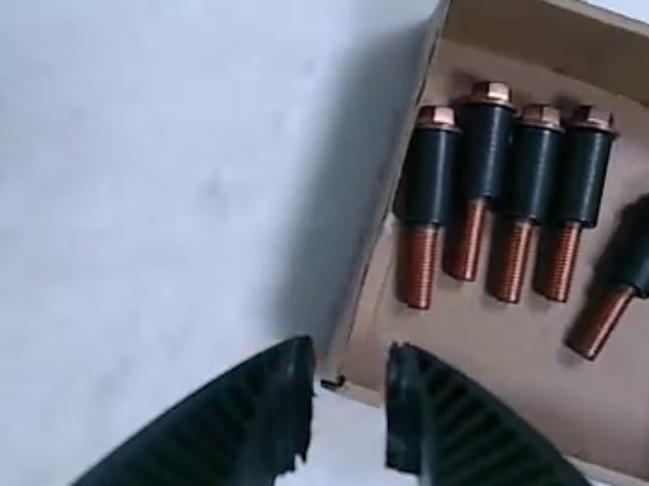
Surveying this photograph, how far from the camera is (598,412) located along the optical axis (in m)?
0.303

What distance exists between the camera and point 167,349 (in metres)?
0.301

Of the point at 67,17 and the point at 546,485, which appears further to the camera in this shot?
the point at 67,17

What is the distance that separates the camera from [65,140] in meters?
0.307

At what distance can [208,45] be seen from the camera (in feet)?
1.030

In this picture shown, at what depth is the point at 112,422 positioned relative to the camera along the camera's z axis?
0.296 meters

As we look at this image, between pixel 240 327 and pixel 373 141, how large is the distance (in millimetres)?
84

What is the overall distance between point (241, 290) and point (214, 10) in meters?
0.106

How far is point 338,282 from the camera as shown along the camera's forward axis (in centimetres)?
30.6

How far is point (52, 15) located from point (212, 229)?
9.9cm

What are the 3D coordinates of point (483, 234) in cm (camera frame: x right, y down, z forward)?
(5.7, -0.3, 30.0)

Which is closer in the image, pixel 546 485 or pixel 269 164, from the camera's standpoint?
pixel 546 485

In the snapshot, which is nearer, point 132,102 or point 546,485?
point 546,485

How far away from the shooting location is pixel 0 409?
0.294m

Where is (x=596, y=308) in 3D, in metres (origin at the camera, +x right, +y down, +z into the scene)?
(0.098, 0.024, 0.303)

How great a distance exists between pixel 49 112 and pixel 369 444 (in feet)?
0.546

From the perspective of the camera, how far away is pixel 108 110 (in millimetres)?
309

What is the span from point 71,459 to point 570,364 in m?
0.178

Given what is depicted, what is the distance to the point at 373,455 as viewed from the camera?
0.299m

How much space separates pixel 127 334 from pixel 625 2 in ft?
0.745

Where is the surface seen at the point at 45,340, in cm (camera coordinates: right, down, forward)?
(-9.7, 3.4, 29.8)
